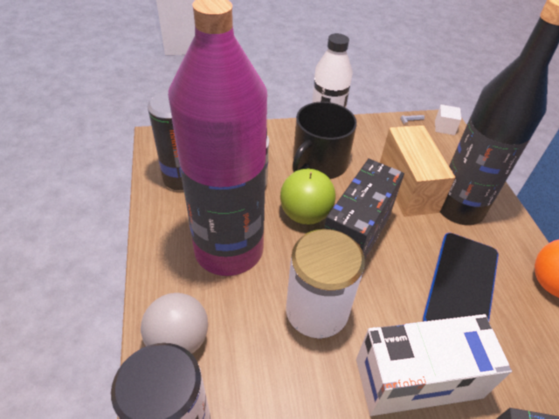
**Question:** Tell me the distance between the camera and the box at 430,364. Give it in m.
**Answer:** 0.413 meters

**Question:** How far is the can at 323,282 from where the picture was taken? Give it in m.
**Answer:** 0.425 meters

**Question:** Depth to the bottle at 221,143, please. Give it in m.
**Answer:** 0.400 meters

